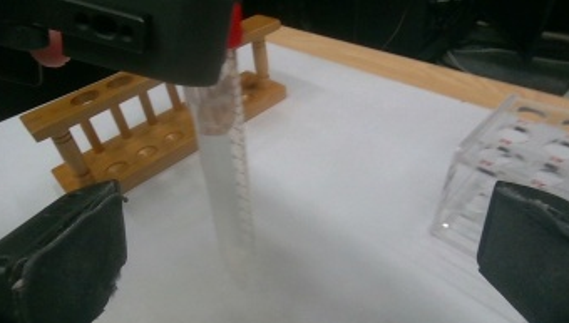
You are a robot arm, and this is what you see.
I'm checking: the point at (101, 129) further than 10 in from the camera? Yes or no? Yes.
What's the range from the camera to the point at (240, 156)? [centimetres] Approx. 12.0 cm.
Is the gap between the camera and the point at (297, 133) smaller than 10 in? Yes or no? No.
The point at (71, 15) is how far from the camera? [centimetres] Approx. 8.1 cm.
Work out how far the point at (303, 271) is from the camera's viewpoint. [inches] Approx. 9.3 in.
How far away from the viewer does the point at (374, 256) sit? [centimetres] Approx. 24.3 cm.
